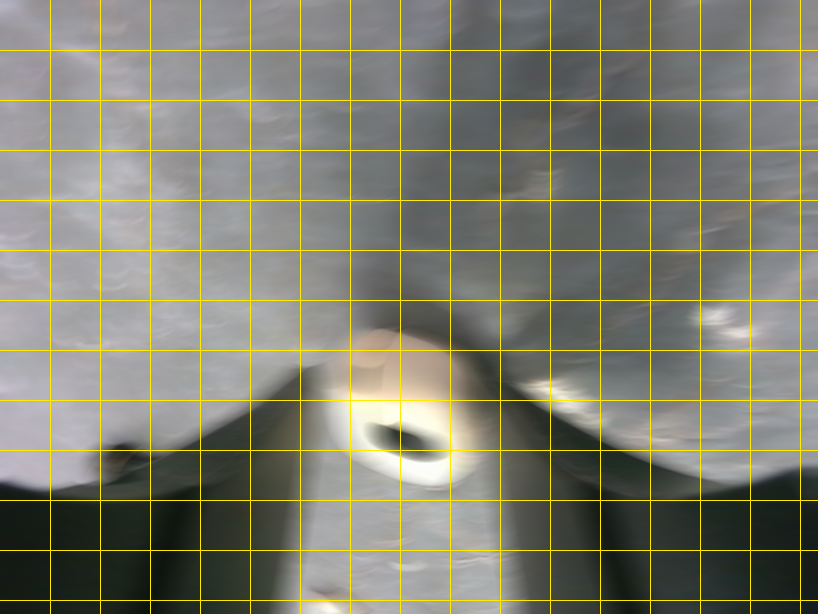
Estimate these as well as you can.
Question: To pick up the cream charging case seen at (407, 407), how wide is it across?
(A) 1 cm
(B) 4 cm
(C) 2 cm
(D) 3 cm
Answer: (B)

